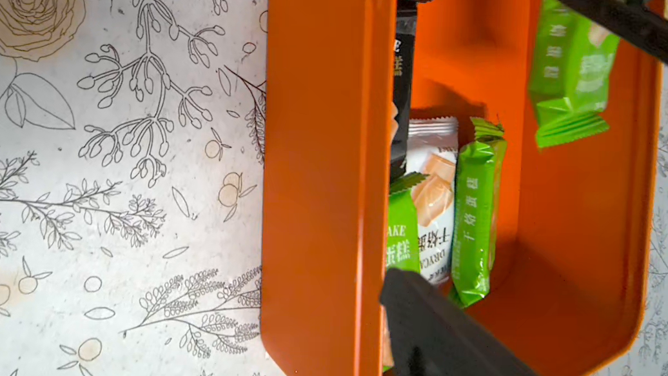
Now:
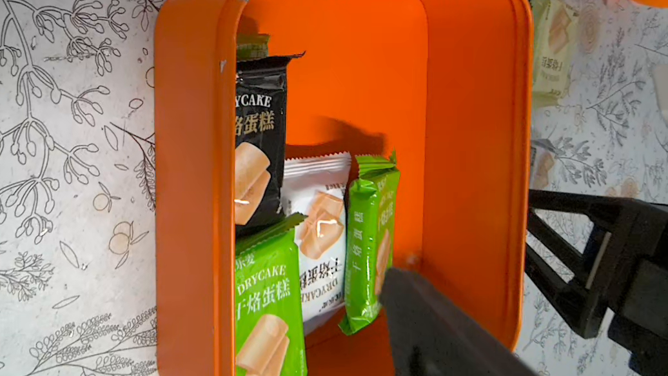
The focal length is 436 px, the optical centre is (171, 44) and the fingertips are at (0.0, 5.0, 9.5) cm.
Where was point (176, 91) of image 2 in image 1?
[299, 32]
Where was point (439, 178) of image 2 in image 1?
[542, 154]
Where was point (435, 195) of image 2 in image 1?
[535, 174]
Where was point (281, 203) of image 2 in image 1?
[398, 160]
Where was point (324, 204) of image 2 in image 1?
[436, 167]
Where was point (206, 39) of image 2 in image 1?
out of view
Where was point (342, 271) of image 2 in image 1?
[450, 242]
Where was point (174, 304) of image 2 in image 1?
[283, 262]
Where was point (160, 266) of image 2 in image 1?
[267, 222]
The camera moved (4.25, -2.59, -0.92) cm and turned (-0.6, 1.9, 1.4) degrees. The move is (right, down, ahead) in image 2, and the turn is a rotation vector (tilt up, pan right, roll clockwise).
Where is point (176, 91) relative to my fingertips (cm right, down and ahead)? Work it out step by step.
Match in image 1: (299, 32)
Lens distortion: small
Corrected for the turn = (299, 32) rotated by (0.6, -1.9, -1.4) degrees = (283, 25)
Shift in x = 283 − 176 = 107 px
Pixels from centre = 283 − 171 = 112 px
Depth = (focal length × move right − pixels from centre × move ahead) / shift = (436 × 4.25 − 112 × (-0.92)) / 107 = (1853 − (-103.04)) / 107 = 1956.04 / 107 = 18.3 cm
Right of the camera = (x − centre x) × depth / focal length = (176 − 171) × 18.3 / 436 = 0.2 cm
Down from the camera = (y − centre y) × depth / focal length = (91 − 44) × 18.3 / 436 = 2.0 cm
Offset = (right, down, depth) − fingertips = (0.2, 2.0, 18.3) − (0.0, 5.0, 9.5) = (0.2, -3.0, 8.8) cm
Between the fingers? no
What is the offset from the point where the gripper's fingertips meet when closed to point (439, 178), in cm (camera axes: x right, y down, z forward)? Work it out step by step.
Match in image 1: (542, 154)
Lens distortion: small
Corrected for the turn = (542, 154) rotated by (0.6, -1.9, -1.4) degrees = (519, 138)
Shift in x = 519 − 439 = 80 px
Pixels from centre = 519 − 171 = 348 px
Depth = (focal length × move right − pixels from centre × move ahead) / shift = (436 × 4.25 − 348 × (-0.92)) / 80 = (1853 − (-320.16)) / 80 = 2173.16 / 80 = 27.2 cm
Right of the camera ≈ 16.8 cm
Down from the camera ≈ 7.8 cm
Offset = (right, down, depth) − fingertips = (16.8, 7.8, 27.2) − (0.0, 5.0, 9.5) = (16.8, 2.8, 17.7) cm
Between the fingers? no
